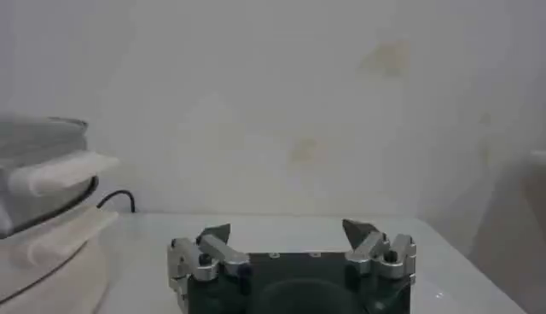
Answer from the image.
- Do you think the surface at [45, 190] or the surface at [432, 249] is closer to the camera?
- the surface at [45, 190]
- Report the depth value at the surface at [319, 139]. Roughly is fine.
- 57 centimeters
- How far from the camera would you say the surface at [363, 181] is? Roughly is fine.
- 59 centimeters
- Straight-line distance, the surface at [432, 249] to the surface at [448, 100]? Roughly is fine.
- 29 centimeters
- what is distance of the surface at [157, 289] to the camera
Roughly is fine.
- 38 centimeters
